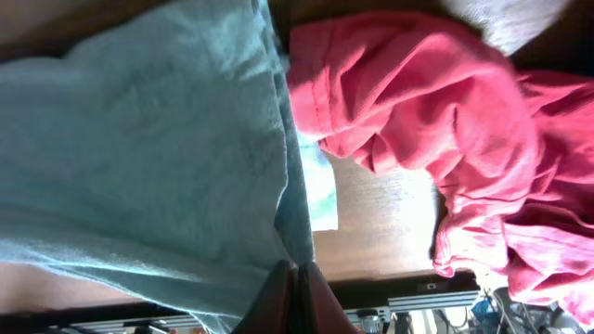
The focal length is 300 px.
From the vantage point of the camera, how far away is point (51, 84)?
0.474 feet

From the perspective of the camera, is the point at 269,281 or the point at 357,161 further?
the point at 357,161

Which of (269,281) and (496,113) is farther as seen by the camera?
(496,113)

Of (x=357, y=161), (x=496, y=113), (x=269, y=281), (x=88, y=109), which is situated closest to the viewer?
(x=269, y=281)

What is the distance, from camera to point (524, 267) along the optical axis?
246 millimetres

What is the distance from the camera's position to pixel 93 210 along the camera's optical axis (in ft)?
0.559

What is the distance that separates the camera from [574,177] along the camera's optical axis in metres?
0.162

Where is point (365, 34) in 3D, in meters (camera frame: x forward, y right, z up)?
(0.120, 0.028, 0.053)

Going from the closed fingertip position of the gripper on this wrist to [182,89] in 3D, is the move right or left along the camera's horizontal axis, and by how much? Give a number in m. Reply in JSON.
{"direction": "left", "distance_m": 0.054}

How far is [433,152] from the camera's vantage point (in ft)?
0.468

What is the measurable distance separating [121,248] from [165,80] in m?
0.099

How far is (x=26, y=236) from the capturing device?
166 millimetres

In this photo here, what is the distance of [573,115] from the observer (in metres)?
0.140

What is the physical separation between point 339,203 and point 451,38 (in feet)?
0.481

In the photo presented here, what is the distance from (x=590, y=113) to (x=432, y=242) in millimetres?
178

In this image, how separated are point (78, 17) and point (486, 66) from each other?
6.65 inches

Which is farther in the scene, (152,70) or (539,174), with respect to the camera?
(539,174)

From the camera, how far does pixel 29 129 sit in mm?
155

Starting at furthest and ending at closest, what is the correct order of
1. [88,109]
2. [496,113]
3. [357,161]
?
[357,161] → [88,109] → [496,113]

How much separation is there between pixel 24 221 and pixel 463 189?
247 millimetres

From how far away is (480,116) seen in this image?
125 millimetres

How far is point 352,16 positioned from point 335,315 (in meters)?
0.116

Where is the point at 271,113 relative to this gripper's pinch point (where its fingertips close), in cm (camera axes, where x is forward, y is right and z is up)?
(4.6, -1.0, 5.9)

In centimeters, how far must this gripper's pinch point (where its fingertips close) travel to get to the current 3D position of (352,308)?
29.7

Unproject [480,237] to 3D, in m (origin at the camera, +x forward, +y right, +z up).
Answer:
(0.230, 0.143, -0.055)

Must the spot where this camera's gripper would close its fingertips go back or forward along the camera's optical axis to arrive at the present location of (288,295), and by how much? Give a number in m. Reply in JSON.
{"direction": "back", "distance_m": 0.024}

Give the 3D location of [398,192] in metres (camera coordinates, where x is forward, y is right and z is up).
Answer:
(0.225, 0.078, -0.020)
